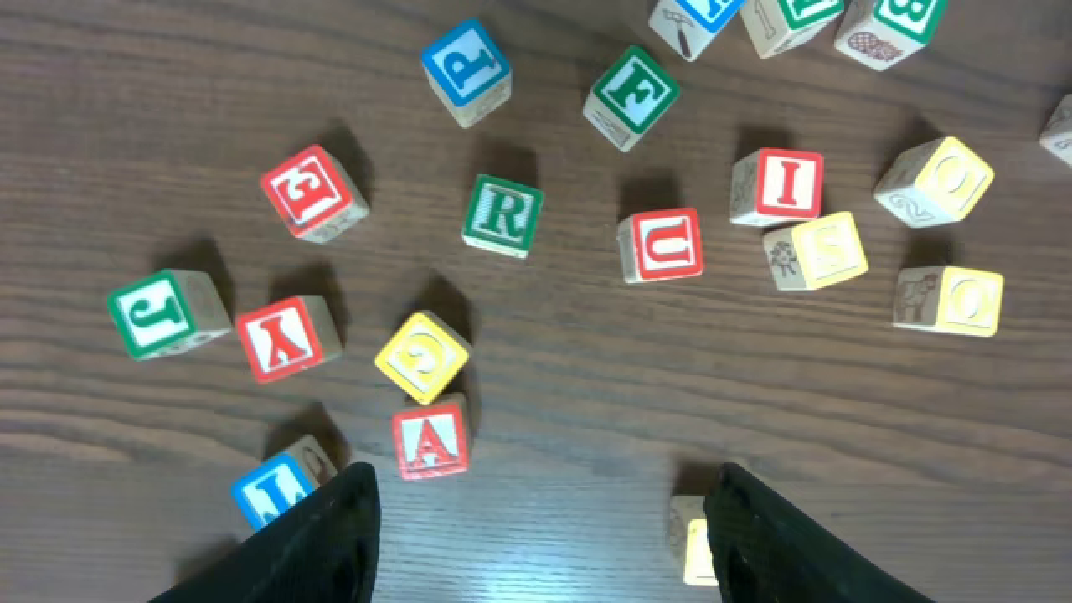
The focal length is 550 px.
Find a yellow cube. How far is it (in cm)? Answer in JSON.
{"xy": [422, 357], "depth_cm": 23.4}
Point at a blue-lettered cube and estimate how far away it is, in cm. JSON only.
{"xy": [466, 66], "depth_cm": 23.4}
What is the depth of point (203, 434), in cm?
25.8
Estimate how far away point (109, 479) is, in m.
0.255
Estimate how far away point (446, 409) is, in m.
0.235
